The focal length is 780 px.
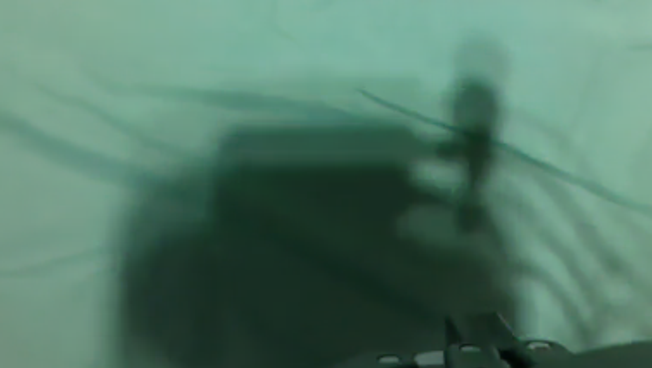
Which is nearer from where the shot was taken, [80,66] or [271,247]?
[80,66]

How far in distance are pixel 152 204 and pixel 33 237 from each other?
0.209ft

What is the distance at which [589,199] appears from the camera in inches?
16.83

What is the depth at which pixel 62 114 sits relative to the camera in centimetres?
40.1

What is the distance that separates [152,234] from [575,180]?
0.23m

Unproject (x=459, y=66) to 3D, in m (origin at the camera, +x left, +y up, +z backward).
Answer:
(-0.070, 0.062, -0.406)

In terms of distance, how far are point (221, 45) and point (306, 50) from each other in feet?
0.14

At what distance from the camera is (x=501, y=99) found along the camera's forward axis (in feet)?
1.35

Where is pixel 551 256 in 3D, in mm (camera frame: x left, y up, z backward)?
(-126, -40, -434)

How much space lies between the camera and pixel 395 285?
1.419ft

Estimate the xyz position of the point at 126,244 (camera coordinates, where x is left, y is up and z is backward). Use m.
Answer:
(0.105, -0.032, -0.418)

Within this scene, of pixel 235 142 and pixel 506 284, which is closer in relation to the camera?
pixel 235 142

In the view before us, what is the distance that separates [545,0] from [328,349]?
0.22 metres

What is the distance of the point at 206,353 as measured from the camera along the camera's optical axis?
0.43m

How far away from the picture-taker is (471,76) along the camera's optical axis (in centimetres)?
40.7

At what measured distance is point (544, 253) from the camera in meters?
0.43

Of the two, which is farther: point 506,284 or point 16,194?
point 506,284

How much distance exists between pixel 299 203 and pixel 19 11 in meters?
0.17

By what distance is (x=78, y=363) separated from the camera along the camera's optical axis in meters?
0.43

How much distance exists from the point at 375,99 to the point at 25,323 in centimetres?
22.1

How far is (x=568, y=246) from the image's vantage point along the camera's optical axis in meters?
0.43
